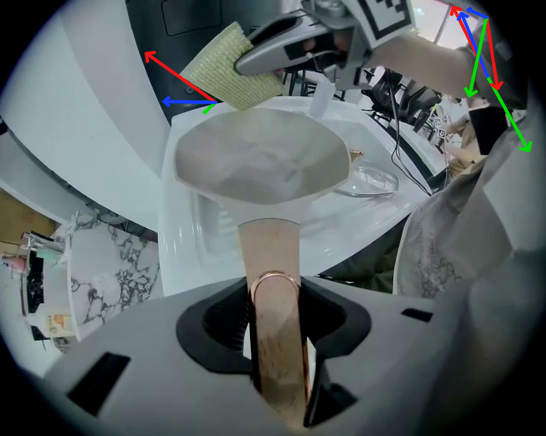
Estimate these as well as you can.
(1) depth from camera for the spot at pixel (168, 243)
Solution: 16 cm
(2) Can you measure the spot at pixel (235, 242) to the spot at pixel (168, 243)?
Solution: 10 cm
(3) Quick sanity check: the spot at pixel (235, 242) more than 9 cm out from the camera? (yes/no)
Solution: Yes
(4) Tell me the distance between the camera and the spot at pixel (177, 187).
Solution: 19 cm
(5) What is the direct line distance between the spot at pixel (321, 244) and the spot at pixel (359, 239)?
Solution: 7 cm
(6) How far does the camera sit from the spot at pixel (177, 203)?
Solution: 19 cm
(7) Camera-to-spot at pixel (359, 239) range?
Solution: 20 cm
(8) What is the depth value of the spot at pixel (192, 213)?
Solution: 19 cm
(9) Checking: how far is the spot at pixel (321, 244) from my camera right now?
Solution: 20 cm
